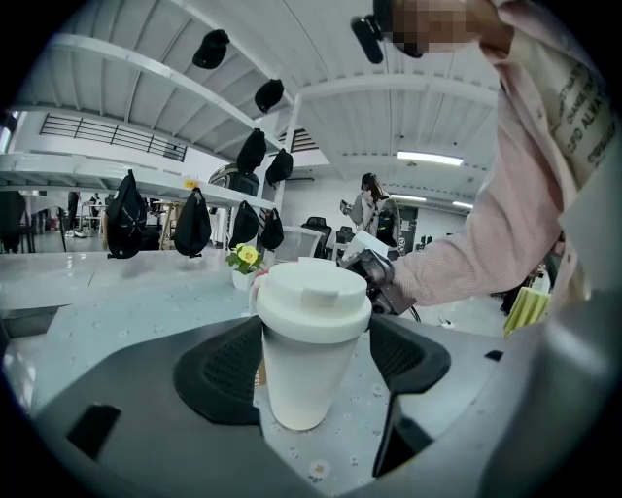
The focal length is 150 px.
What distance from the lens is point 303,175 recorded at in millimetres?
4724

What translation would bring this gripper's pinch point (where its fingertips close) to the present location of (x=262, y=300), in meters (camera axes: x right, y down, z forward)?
(-0.037, -0.022, -0.031)

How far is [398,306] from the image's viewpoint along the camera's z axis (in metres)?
0.183

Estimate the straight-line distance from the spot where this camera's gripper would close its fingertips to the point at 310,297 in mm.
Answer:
51

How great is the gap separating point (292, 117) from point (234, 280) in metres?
1.222

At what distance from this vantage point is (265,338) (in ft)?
0.271

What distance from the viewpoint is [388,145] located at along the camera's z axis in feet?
8.306

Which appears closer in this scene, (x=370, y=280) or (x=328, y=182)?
(x=370, y=280)

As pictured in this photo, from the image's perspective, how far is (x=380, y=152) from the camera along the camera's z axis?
2853 millimetres

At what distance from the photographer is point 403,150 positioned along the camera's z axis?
80.76 inches

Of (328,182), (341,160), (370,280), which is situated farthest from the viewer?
(328,182)

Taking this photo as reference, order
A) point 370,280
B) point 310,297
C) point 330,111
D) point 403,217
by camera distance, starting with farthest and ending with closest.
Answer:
point 403,217 → point 330,111 → point 370,280 → point 310,297

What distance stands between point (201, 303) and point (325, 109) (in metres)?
2.921

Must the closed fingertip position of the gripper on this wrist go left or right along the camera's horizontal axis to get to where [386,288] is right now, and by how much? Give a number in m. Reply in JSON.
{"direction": "right", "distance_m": 0.096}

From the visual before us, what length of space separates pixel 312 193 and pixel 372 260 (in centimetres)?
485.0

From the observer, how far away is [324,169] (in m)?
4.086

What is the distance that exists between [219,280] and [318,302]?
1.877 feet

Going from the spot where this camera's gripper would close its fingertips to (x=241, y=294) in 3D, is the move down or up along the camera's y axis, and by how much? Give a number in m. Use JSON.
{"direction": "down", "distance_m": 0.100}

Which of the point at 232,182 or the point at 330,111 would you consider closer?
the point at 232,182

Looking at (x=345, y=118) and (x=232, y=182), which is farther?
(x=345, y=118)

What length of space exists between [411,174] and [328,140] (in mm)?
2625

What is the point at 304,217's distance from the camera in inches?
189.02

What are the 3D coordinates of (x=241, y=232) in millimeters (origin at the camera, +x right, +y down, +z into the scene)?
(-353, -65, 670)

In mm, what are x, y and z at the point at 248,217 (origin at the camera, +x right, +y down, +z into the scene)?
(-321, -142, 675)

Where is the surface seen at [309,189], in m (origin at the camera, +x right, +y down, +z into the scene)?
(-0.155, -1.925, 4.743)

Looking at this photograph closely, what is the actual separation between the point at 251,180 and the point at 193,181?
1.788 feet

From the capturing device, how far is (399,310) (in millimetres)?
180
